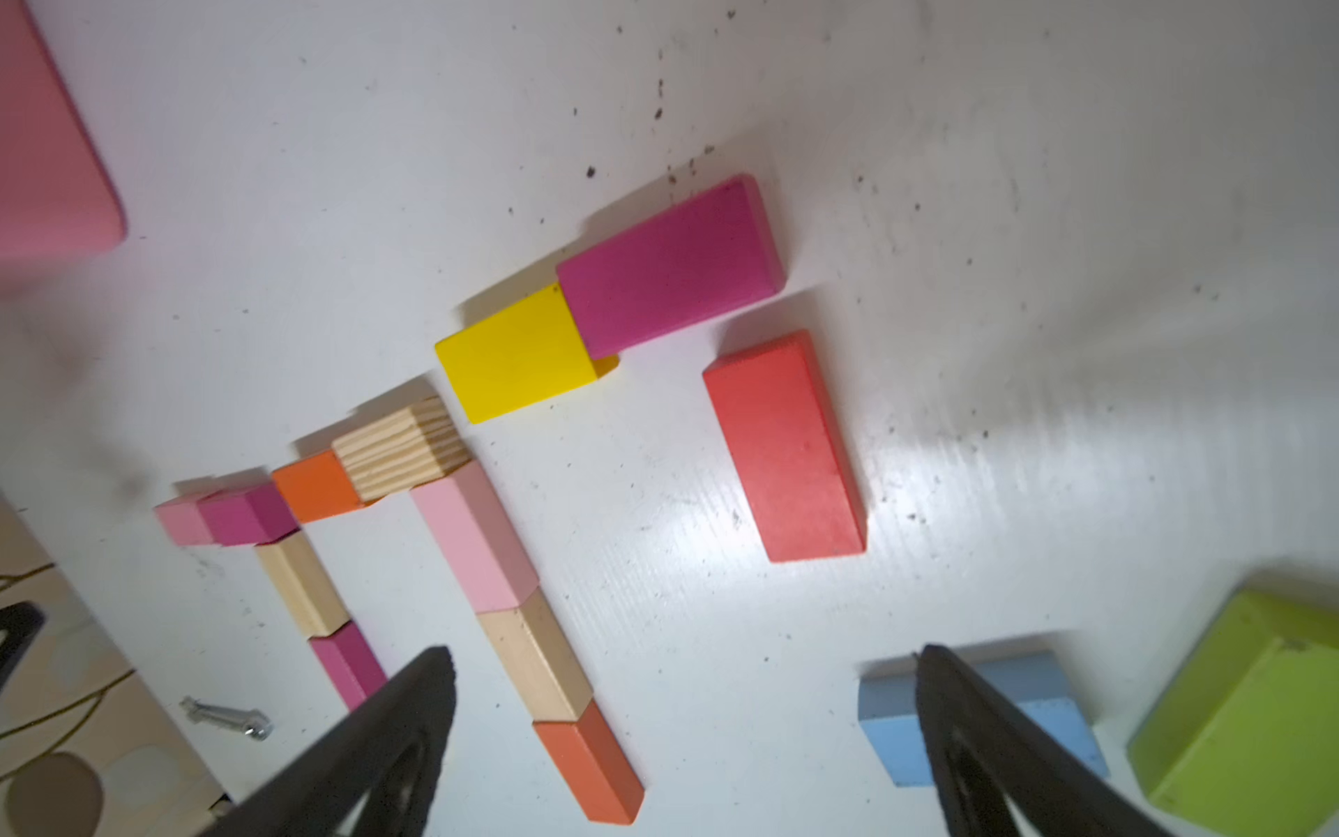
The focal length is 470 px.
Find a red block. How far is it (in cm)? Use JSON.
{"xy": [764, 385], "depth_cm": 12.7}
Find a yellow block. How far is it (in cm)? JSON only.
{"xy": [518, 358], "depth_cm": 15.1}
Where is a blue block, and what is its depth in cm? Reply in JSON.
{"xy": [1029, 681], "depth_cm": 13.3}
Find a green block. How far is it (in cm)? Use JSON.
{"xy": [1234, 748], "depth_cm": 11.4}
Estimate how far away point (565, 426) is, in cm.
17.2
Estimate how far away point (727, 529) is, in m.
0.16
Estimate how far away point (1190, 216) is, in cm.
9.9
